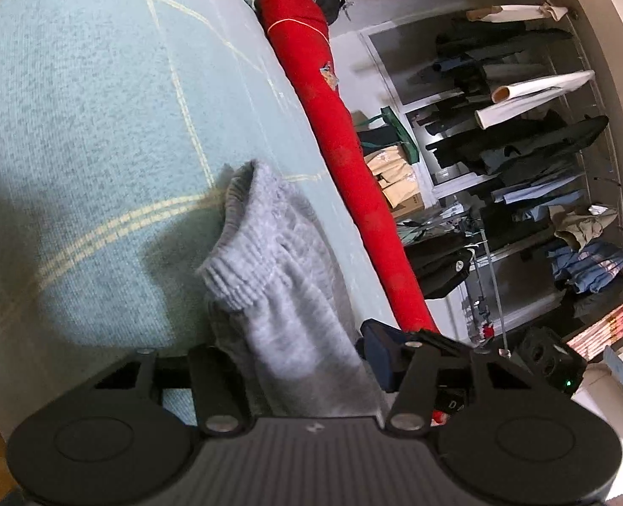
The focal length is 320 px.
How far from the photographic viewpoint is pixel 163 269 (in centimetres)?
11.7

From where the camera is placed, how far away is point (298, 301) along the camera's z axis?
10.6cm

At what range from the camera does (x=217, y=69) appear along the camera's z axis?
20.8 centimetres

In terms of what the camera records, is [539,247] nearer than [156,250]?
No

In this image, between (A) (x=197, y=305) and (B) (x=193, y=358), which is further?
(A) (x=197, y=305)

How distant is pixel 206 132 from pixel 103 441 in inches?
6.52

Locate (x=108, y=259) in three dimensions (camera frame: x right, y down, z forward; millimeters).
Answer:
(-76, 2, 100)

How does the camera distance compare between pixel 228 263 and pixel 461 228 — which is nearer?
pixel 228 263

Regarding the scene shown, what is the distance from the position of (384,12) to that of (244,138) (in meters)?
2.613

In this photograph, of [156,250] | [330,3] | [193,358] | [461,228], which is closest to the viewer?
[193,358]

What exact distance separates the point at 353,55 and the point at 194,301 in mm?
2790

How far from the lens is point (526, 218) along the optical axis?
6.704 ft

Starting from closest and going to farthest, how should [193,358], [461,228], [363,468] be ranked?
[363,468] < [193,358] < [461,228]

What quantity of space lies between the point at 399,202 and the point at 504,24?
4.810 feet

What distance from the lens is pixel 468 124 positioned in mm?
2304

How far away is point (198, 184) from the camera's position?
0.488 ft

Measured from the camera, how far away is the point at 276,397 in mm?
98

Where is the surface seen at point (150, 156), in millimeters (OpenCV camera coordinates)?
(-72, -44, 124)

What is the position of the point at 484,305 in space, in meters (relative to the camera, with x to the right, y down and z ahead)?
(1.639, 0.497, 2.623)

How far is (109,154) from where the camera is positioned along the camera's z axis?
0.105m

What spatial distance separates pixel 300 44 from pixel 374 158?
126.4cm

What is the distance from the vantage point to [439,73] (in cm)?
217.1

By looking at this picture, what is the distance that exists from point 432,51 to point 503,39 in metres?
0.913
